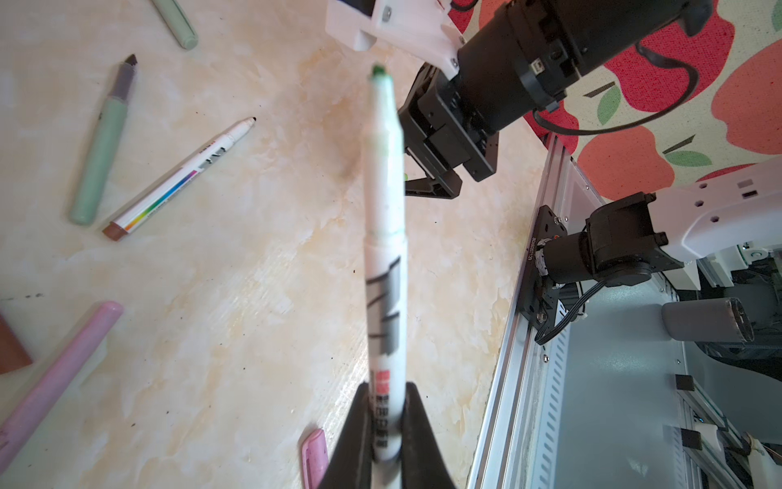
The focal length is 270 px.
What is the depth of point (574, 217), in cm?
52.9
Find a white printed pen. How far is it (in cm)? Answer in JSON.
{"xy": [383, 254], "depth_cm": 6.3}
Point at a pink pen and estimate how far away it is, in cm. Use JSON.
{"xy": [59, 364], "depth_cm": 14.4}
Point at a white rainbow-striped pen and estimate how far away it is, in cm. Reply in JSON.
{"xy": [177, 181], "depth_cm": 19.1}
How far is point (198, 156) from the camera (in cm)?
20.1
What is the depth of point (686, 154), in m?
0.507
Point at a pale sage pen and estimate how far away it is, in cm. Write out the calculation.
Pixel: (101, 144)
Opposite edges: (79, 225), (132, 54)
Span in the image = √((132 − 79)² + (225 − 54)²) = 179 px
Real span ≈ 12.2 cm
Distance from the camera = focal length × real span ÷ span in the image = 270 × 12.2 ÷ 179 = 18.4 cm
